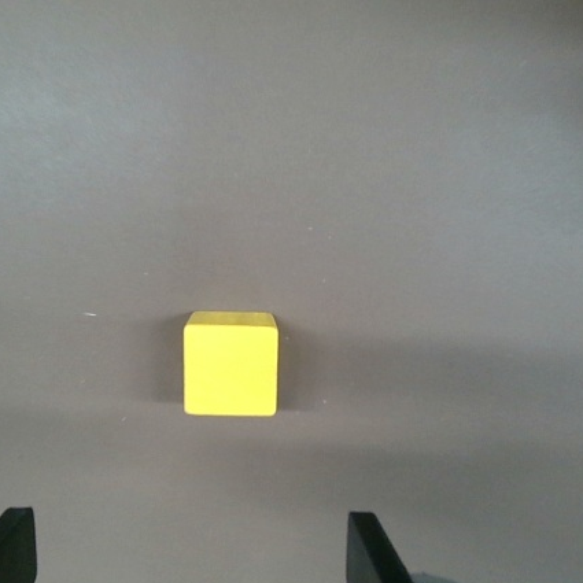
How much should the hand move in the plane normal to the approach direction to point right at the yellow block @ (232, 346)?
Right: 1.3 centimeters / up: 3.8 centimeters
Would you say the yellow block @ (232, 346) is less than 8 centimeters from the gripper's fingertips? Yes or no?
No
